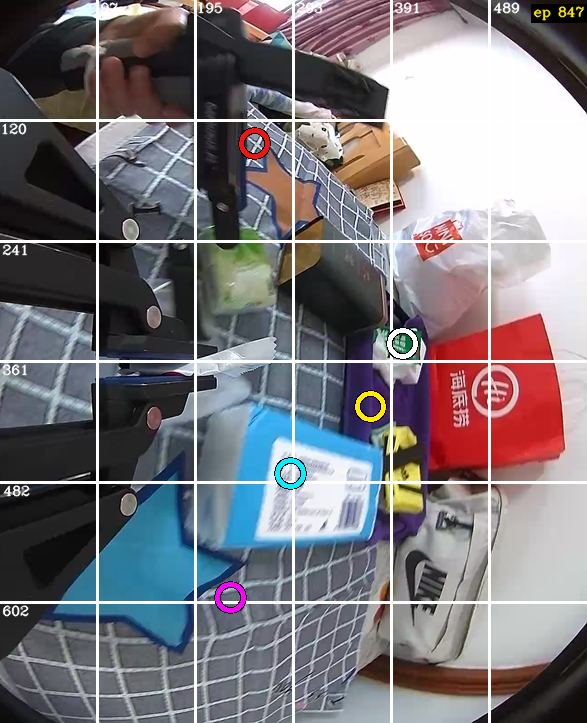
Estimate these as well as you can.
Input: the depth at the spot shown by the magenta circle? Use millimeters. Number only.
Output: 167
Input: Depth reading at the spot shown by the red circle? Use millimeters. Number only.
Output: 302
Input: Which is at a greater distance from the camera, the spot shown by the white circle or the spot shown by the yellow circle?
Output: spot shown by the white circle
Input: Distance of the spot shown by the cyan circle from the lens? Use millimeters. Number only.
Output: 166
